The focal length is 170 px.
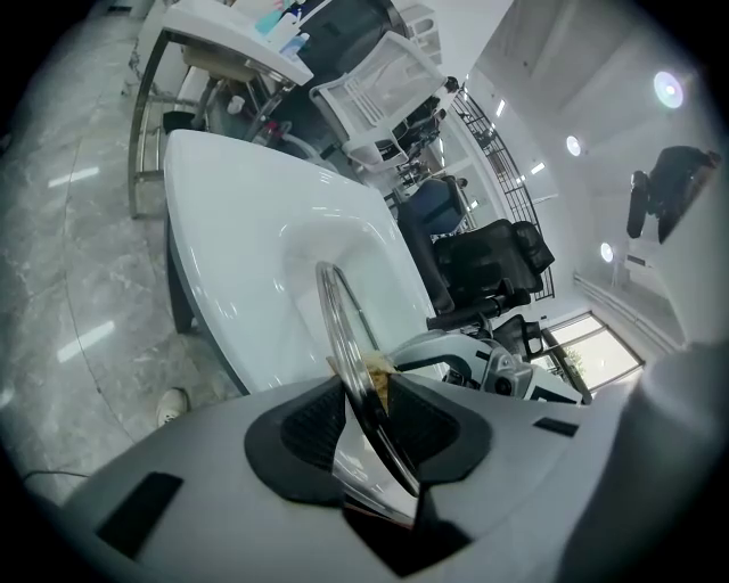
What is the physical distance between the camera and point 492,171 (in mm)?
3759

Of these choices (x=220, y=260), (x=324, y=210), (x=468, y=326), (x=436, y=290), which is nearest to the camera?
(x=220, y=260)

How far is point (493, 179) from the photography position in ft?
12.551

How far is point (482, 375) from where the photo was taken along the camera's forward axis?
0.135m

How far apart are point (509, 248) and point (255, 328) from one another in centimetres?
121.8

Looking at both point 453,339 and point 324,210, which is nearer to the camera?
point 453,339

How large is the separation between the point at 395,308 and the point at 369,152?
86.2cm

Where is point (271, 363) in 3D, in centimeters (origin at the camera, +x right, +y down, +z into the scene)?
(-5.8, 4.7, 9.4)

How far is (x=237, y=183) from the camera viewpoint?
0.104 m

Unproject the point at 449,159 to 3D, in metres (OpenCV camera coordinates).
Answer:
(2.512, -3.866, 4.178)

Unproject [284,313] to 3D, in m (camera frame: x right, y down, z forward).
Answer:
(-0.057, 0.018, 0.114)

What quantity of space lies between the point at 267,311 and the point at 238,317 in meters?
0.020

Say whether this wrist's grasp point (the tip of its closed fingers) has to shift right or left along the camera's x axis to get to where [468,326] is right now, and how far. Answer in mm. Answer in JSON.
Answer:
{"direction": "right", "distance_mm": 210}

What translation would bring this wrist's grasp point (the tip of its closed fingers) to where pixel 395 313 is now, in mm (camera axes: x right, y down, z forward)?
(51, -3, 224)

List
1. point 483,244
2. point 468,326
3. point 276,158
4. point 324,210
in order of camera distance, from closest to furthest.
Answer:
point 276,158, point 324,210, point 468,326, point 483,244

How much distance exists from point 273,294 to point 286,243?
0.051m

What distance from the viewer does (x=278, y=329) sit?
0.349 ft

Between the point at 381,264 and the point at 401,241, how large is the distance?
0.105m

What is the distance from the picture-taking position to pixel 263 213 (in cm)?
12.2

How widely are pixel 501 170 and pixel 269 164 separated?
6.454 m

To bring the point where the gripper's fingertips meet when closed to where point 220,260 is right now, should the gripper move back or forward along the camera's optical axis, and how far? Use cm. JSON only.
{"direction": "back", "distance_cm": 2.6}

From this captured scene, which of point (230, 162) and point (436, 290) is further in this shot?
point (436, 290)

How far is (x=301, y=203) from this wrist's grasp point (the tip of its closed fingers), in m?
0.172

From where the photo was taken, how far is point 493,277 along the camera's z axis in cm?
85.7

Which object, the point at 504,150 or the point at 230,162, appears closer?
the point at 230,162

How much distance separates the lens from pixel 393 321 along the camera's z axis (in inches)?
13.25

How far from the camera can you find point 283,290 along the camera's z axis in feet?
0.391
